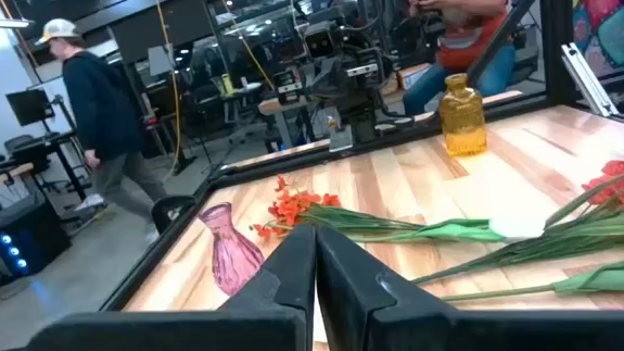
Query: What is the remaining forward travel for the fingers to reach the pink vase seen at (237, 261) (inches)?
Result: about 9.2 in
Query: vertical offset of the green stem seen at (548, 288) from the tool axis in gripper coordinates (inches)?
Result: down: 5.0 in
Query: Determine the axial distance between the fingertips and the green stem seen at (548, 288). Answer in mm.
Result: about 142 mm
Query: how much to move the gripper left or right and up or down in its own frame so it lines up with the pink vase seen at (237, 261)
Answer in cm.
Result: left: 5.8 cm; down: 16.0 cm
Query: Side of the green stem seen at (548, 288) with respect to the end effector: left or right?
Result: right
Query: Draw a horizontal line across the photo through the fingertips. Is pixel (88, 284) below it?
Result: yes
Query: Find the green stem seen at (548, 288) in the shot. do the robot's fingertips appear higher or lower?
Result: higher
